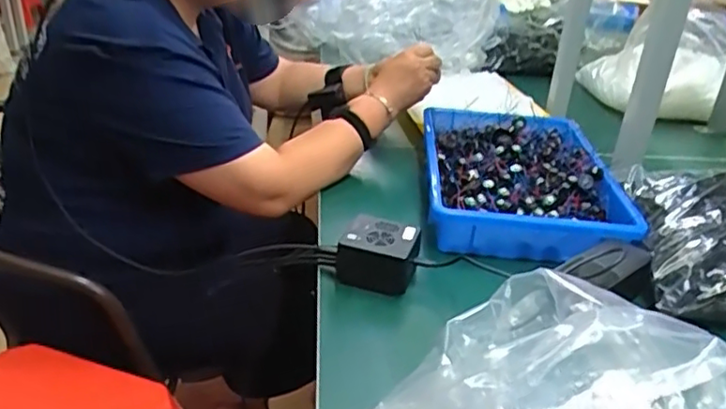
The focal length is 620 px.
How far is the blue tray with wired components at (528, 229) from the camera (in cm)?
87.4
